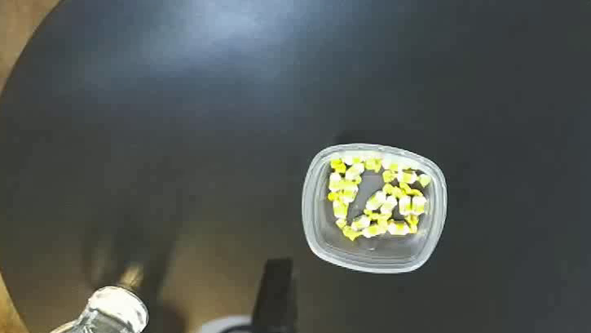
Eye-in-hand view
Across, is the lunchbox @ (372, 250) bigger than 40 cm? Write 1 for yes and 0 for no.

0

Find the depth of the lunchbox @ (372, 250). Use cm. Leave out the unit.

80.4

